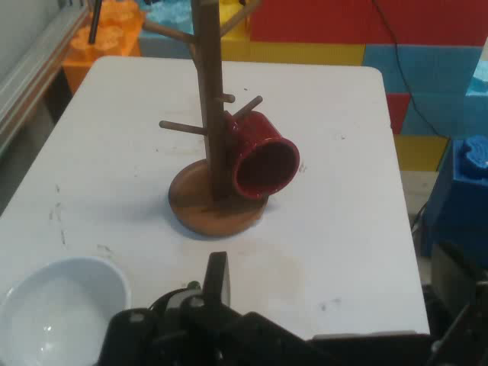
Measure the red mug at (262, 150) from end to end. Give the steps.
Actual size ≈ 11.7 cm
Edge pixels: (259, 113), (267, 195)
Size in the image = √((267 − 259)² + (195 − 113)²) = 82 px
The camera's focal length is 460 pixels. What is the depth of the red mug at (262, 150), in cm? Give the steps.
Distance = focal length × actual size / size in the image = 460 × 11.7 / 82 = 65.6 cm
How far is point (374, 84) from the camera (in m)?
0.90
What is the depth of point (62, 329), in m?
0.54
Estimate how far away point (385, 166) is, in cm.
74.7
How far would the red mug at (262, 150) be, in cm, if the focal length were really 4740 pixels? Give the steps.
Distance = focal length × actual size / size in the image = 4740 × 11.7 / 82 = 676.3 cm
